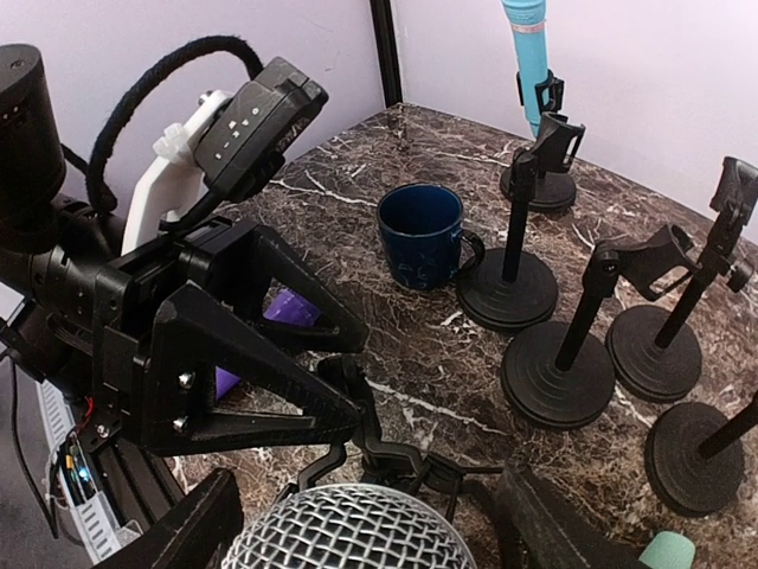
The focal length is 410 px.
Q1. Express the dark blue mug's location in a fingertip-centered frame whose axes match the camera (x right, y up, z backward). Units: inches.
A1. (2.3, 5.1, -14.0)

